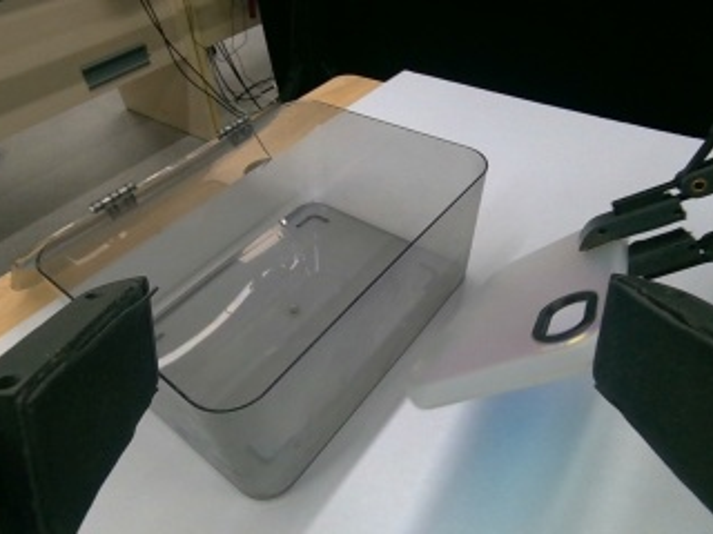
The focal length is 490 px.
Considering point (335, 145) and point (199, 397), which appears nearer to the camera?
point (199, 397)

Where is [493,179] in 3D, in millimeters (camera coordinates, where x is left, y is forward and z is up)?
(-126, 459, 82)

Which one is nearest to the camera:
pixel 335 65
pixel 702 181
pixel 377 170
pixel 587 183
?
pixel 702 181

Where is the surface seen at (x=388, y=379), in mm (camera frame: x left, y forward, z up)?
(-20, 307, -71)

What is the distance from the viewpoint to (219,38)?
154.6cm

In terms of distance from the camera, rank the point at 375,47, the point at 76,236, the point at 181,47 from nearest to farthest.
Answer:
the point at 76,236 → the point at 375,47 → the point at 181,47

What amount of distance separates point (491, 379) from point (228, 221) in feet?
0.93

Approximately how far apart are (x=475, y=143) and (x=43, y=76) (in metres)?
1.21

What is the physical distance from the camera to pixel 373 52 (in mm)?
1240

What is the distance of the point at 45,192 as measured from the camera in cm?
152.3

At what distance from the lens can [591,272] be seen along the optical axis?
0.19 m

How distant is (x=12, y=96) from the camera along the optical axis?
114.8 cm

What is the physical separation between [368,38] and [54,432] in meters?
1.31

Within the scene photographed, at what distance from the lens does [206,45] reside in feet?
4.96

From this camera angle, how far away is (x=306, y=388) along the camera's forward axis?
21.9 centimetres

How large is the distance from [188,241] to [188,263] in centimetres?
2.3

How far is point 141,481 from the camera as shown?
26.1 cm

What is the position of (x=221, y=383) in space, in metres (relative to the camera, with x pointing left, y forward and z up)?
(0.087, 0.306, -0.075)

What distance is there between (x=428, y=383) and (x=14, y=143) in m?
2.14

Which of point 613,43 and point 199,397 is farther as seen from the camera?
point 613,43

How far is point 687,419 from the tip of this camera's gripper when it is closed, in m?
0.06

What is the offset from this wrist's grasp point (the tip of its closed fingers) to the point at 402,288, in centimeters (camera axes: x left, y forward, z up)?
(-2.2, 15.0, -0.4)

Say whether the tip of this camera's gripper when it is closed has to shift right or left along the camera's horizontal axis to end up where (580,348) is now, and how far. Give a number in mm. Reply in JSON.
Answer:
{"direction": "right", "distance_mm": 60}

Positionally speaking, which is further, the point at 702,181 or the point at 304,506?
the point at 304,506

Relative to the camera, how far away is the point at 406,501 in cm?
25.3

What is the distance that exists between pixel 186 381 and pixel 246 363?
4.0 centimetres

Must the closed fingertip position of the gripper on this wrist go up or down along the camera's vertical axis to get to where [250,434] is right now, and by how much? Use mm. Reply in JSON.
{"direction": "down", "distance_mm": 64}
